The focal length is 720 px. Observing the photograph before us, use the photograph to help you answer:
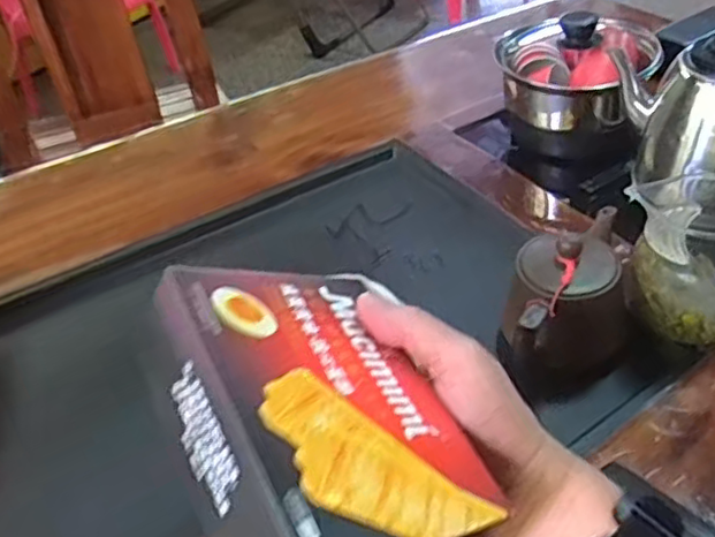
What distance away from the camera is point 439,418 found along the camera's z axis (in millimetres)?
313

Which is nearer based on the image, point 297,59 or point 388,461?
point 388,461

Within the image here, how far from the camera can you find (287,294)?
0.33 meters

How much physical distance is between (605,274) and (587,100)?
0.25 m

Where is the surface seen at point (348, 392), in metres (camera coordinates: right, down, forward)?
(-0.002, 0.049, 0.298)

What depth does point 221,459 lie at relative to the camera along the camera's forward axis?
26.4 centimetres

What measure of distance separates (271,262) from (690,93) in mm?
377

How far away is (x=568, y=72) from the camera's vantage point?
674 millimetres

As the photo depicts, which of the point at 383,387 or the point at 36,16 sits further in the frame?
the point at 36,16

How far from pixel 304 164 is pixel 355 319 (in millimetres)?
425

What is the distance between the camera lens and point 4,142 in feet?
5.01

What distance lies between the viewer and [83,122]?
1556 millimetres

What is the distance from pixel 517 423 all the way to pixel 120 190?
1.699 feet

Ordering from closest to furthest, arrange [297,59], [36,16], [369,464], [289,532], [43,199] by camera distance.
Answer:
[289,532] < [369,464] < [43,199] < [36,16] < [297,59]

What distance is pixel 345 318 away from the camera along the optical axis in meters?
0.34

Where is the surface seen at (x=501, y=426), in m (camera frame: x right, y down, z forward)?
(0.064, 0.070, 0.319)

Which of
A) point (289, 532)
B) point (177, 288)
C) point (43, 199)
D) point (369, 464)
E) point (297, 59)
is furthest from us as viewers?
point (297, 59)

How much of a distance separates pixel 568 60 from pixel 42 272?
513 millimetres

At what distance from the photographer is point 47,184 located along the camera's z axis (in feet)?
2.50

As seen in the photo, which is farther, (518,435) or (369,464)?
(518,435)

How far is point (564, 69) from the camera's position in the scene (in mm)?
670

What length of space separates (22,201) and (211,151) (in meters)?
0.17

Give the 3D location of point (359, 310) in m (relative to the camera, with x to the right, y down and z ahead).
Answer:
(0.002, 0.019, 0.340)
